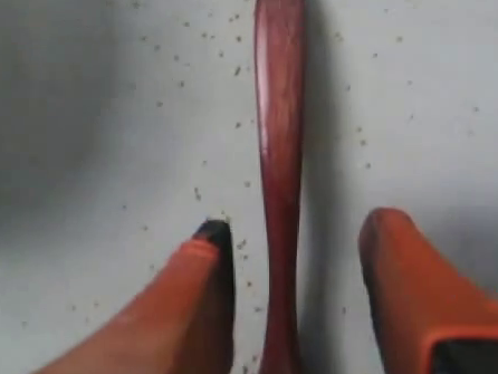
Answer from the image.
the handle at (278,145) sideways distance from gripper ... left by 6 mm
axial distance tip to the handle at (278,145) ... 36 mm
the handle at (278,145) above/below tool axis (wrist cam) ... up by 13 mm
